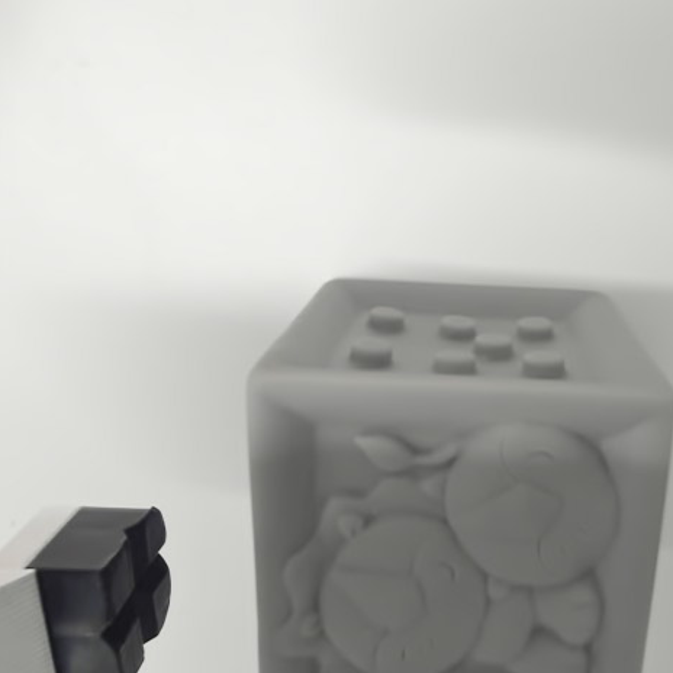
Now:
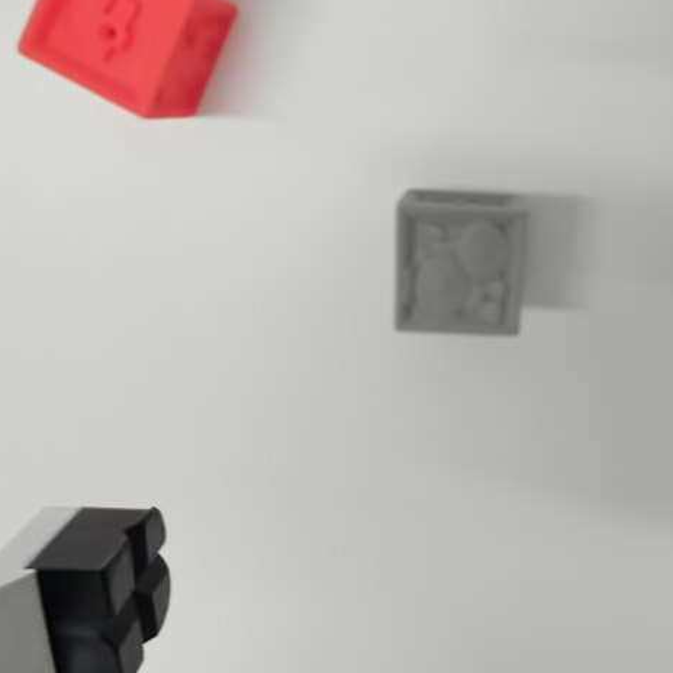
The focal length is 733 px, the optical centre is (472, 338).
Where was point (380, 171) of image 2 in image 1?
[260, 241]
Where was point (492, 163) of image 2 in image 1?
[538, 220]
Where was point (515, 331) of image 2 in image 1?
out of view
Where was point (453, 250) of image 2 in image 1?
[435, 508]
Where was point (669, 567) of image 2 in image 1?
out of view
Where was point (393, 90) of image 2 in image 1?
[284, 35]
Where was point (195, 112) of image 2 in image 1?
out of view
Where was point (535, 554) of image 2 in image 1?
out of view
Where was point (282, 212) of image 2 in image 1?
[23, 339]
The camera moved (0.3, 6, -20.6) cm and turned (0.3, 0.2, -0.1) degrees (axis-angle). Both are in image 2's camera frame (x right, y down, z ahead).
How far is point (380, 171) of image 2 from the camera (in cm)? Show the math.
Match in image 1: (260, 241)
Lens distortion: small
With the camera's turn undone = (260, 241) rotated by (-0.3, -0.2, 0.1) degrees = (258, 244)
Disparity in x = 258 - 380 = -122 px
Pixels from centre = 258 - 472 = -214 px
Depth = (focal length * move right - pixels from centre * move ahead) / disparity = (733 * 0.3 - (-214) * (-20.6)) / (-122) = (219.9 - 4408.4) / (-122) = -4188.5 / (-122) = 34.3 cm
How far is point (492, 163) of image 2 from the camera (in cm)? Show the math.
Match in image 1: (538, 220)
Lens distortion: small
With the camera's turn undone = (538, 220) rotated by (-0.3, -0.2, 0.1) degrees = (536, 224)
Disparity in y = 224 - 163 = 61 px
Pixels from centre = 224 - 338 = -114 px
Depth = (focal length * move down - pixels from centre * move ahead) / disparity = (733 * 6 - (-114) * (-20.6)) / 61 = (4398 - 2348.4) / 61 = 2049.6 / 61 = 33.6 cm
